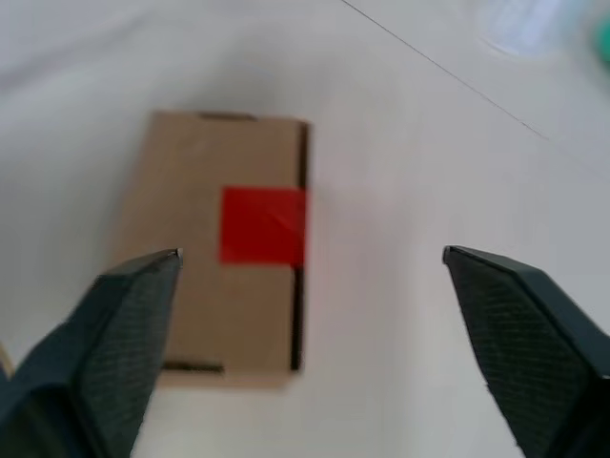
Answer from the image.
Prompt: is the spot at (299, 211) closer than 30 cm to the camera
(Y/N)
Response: Y

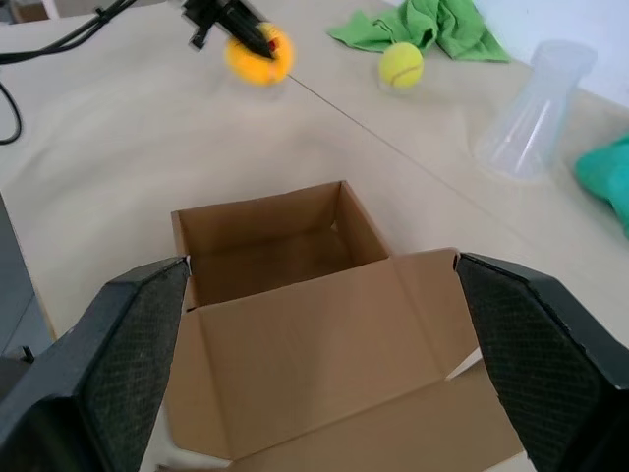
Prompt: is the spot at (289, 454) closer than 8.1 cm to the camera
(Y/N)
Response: N

